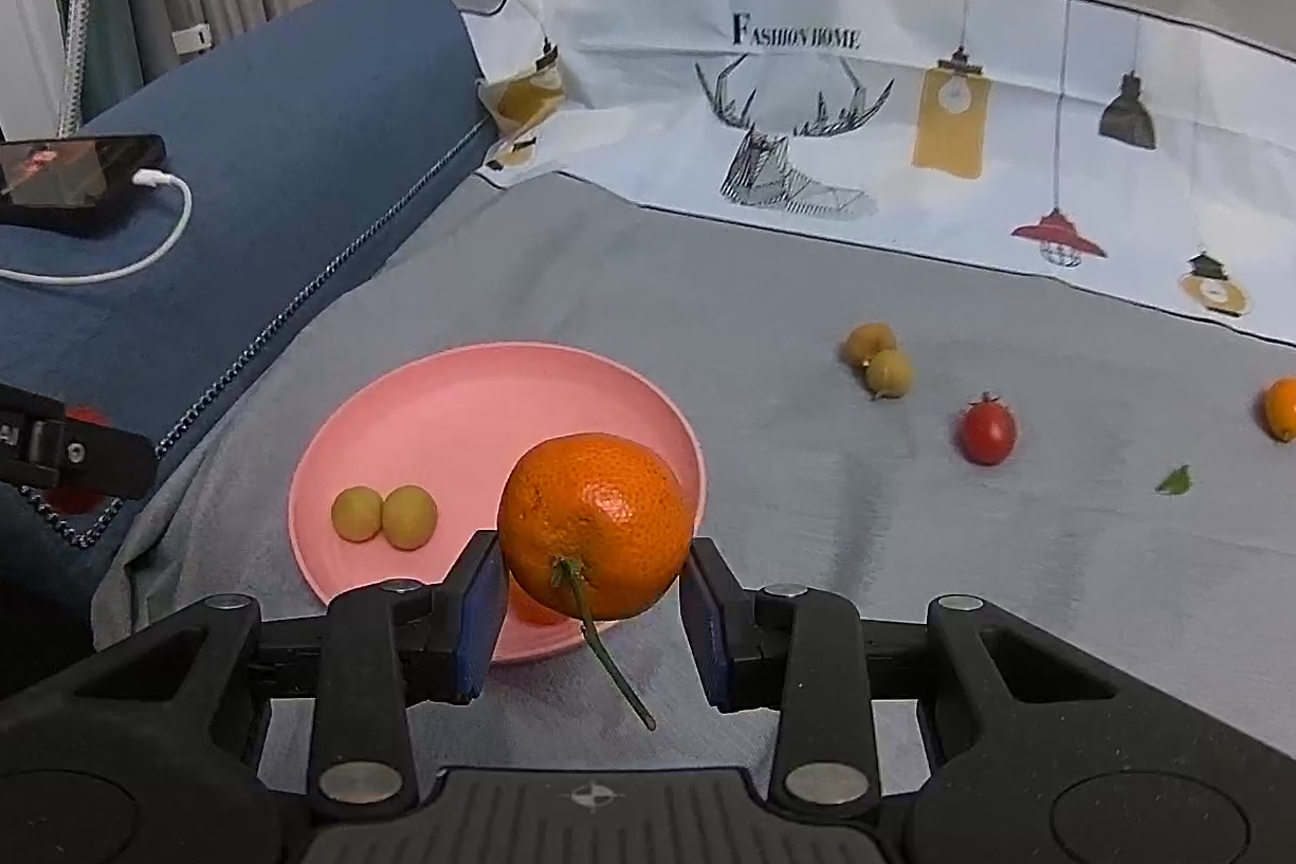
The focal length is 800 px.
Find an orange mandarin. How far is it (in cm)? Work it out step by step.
Position in the image: (597, 526)
Edges: (503, 555), (668, 589)
Apparent size = √((668 − 503)² + (589 − 555)²) = 168 px
Real size ≈ 2.9 cm
Depth = focal length × real size ÷ apparent size = 800 × 2.9 ÷ 168 = 13.8 cm
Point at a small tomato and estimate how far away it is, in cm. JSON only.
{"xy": [986, 428], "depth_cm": 38.5}
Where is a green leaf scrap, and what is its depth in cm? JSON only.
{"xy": [1175, 479], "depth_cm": 35.9}
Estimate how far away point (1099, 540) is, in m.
0.337
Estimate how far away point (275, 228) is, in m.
0.451
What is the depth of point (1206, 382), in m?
0.411
